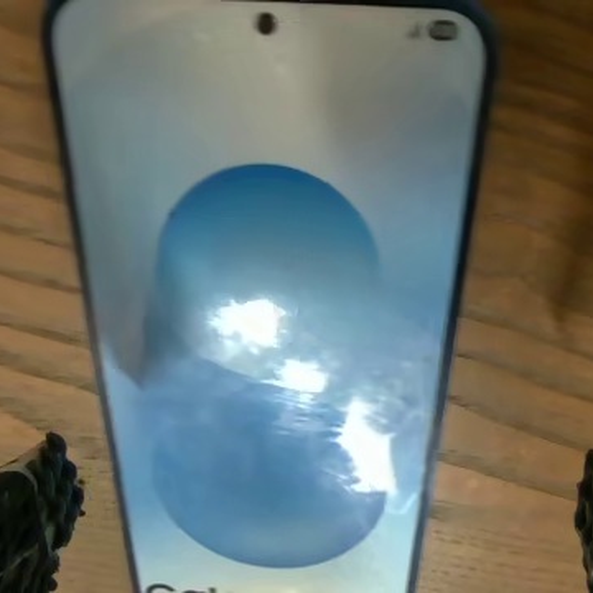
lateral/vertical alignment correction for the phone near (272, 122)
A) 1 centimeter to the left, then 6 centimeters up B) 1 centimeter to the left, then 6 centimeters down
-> A) 1 centimeter to the left, then 6 centimeters up
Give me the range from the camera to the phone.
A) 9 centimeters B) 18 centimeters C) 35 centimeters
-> A) 9 centimeters
